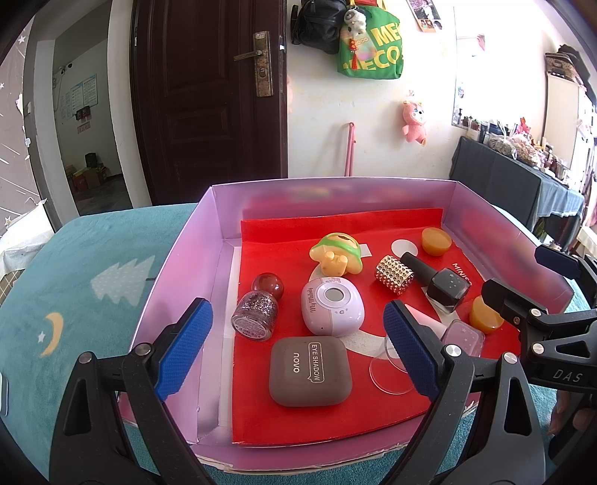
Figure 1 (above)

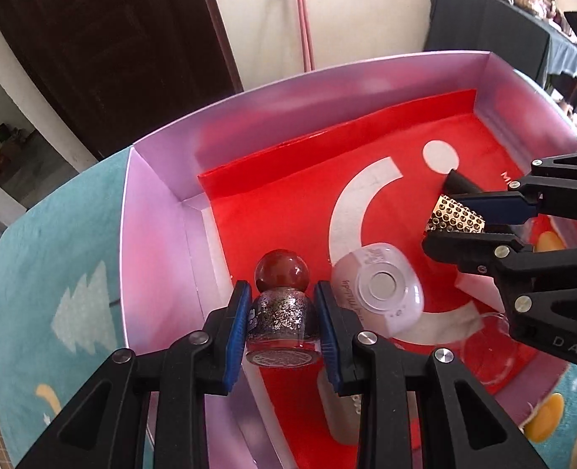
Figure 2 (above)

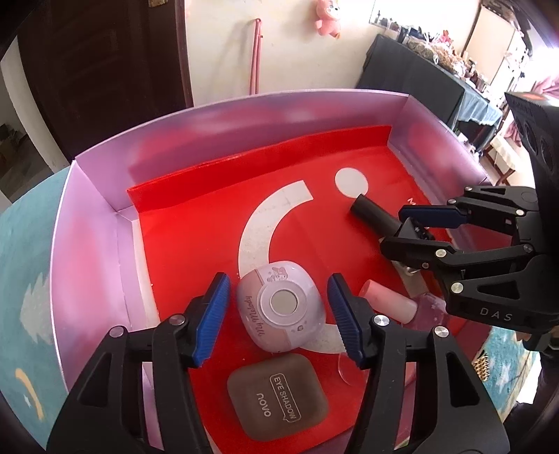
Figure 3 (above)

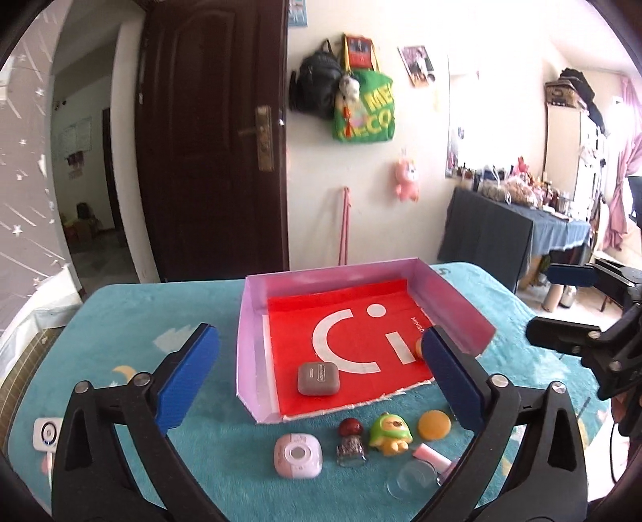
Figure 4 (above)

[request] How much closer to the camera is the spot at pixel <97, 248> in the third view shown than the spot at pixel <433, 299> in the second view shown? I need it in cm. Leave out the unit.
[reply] 2.9
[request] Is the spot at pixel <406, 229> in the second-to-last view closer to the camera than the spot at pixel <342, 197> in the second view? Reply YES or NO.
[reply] YES.
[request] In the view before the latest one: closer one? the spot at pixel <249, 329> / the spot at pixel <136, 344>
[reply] spot at pixel <136, 344>
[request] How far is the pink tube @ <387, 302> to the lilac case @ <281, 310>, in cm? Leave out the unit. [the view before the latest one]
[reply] 7.1
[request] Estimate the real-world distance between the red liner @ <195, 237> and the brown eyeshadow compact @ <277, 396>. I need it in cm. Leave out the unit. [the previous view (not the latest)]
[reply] 11.2
